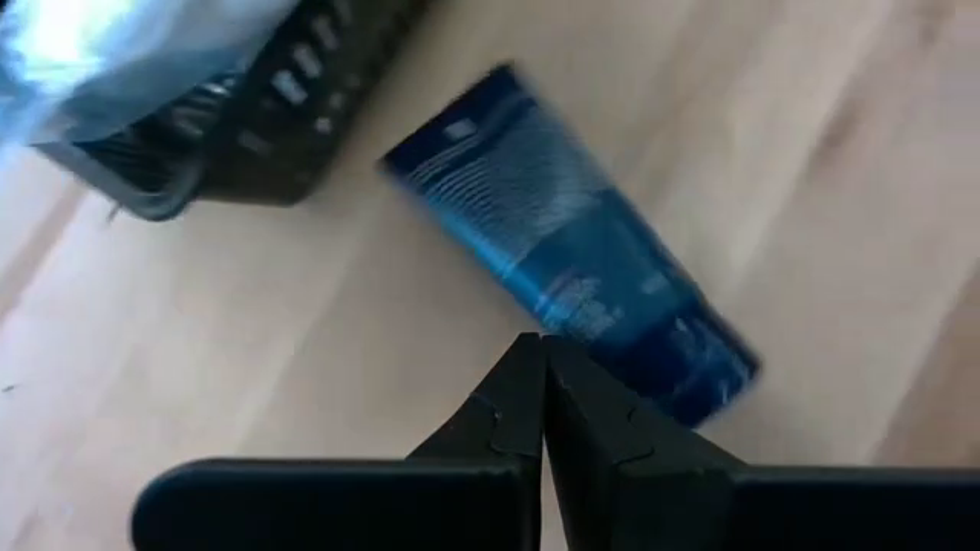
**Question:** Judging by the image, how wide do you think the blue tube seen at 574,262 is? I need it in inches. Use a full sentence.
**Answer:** Side to side, the width of the blue tube seen at 574,262 is about 1.4 in.

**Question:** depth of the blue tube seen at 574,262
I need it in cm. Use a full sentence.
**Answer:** The distance between the lens and the blue tube seen at 574,262 is 11.3 cm.

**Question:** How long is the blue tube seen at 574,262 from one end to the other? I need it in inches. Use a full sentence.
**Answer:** A ruler laid along the blue tube seen at 574,262 would read about 3.8 in.

